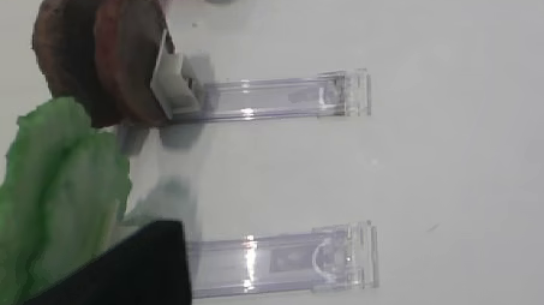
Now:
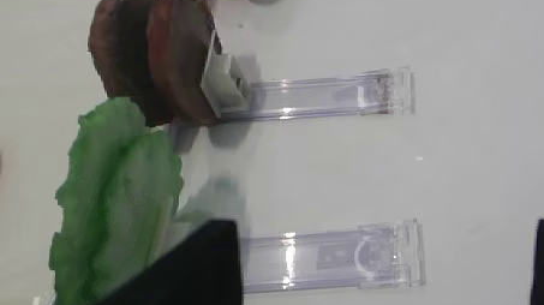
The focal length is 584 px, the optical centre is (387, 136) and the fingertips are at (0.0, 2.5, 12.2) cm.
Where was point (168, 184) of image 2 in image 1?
[115, 187]
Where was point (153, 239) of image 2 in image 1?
[97, 244]
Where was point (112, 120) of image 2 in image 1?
[54, 121]
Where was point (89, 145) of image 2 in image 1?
[29, 147]
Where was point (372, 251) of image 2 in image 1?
[326, 254]
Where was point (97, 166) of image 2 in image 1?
[37, 168]
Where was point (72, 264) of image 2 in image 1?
[9, 269]
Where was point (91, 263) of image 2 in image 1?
[30, 268]
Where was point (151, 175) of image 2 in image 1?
[96, 178]
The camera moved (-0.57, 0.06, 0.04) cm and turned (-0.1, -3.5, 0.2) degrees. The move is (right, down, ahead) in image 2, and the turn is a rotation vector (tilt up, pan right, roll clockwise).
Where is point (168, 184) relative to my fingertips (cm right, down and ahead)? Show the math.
In image 1: (115, 187)
Lens distortion: small, but the parallax is too slight for a reliable depth
Depth ≈ 33.1 cm
Right of the camera = (x - centre x) × depth / focal length = (168 - 387) × 33.1 / 584 = -12.4 cm
Down from the camera = (y - centre y) × depth / focal length = (184 - 136) × 33.1 / 584 = 2.7 cm
Offset = (right, down, depth) - fingertips = (-12.4, 2.7, 33.1) - (0.0, 2.5, 12.2) = (-12.4, 0.2, 20.9) cm
Between the fingers? no
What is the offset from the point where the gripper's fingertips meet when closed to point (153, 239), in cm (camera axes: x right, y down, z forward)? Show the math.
In image 1: (97, 244)
Lens distortion: small, but the parallax is too slight for a reliable depth
Depth ≈ 30.3 cm
Right of the camera = (x - centre x) × depth / focal length = (153 - 387) × 30.3 / 584 = -12.1 cm
Down from the camera = (y - centre y) × depth / focal length = (239 - 136) × 30.3 / 584 = 5.3 cm
Offset = (right, down, depth) - fingertips = (-12.1, 5.3, 30.3) - (0.0, 2.5, 12.2) = (-12.1, 2.8, 18.1) cm
Between the fingers? no
